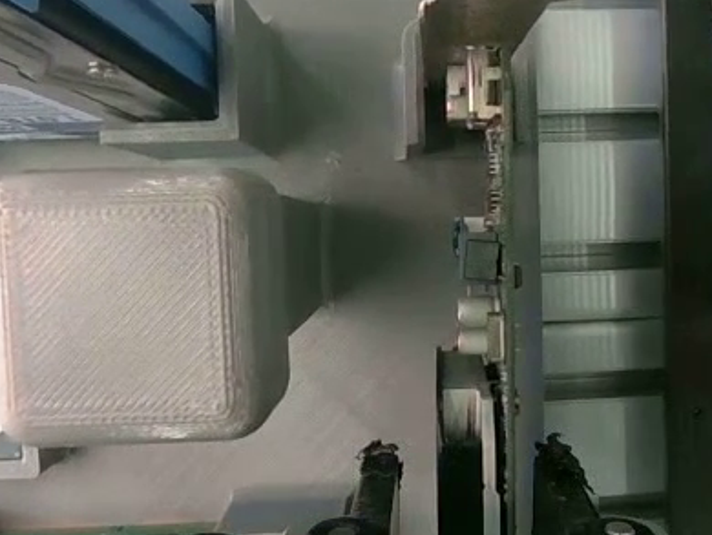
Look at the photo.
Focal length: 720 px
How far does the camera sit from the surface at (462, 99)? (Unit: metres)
0.144 metres
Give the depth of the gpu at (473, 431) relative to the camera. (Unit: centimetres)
13.9 centimetres
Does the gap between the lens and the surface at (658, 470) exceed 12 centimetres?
yes
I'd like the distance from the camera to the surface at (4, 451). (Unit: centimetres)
21.1 centimetres
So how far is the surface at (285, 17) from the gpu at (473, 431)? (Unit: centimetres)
13.5 centimetres
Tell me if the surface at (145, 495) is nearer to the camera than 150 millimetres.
no
